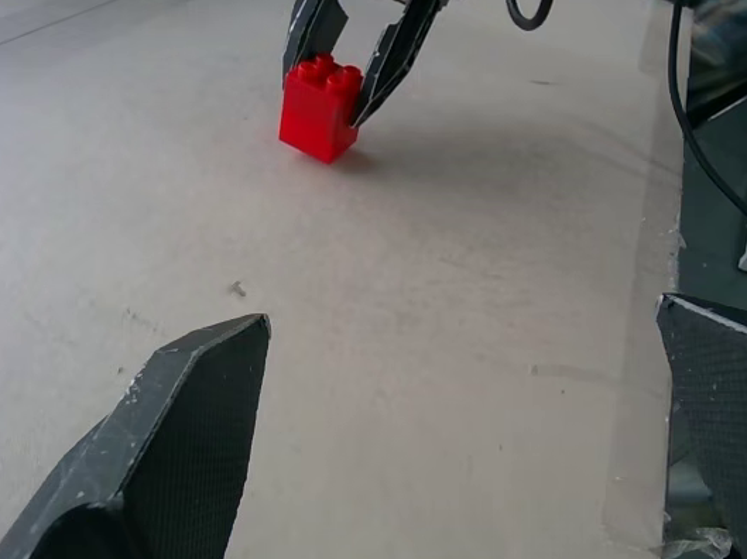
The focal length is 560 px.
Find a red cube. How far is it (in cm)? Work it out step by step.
Location: (321, 107)
Edges: (315, 159), (327, 54)
Apparent span = sqrt((327 - 315)**2 + (159 - 54)**2) = 106 px
True span ~ 4.8 cm
Distance = focal length * true span / apparent span = 560 * 4.8 / 106 = 25.4 cm
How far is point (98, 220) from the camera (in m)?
0.231
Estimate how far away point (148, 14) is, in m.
0.347
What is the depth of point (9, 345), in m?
0.186
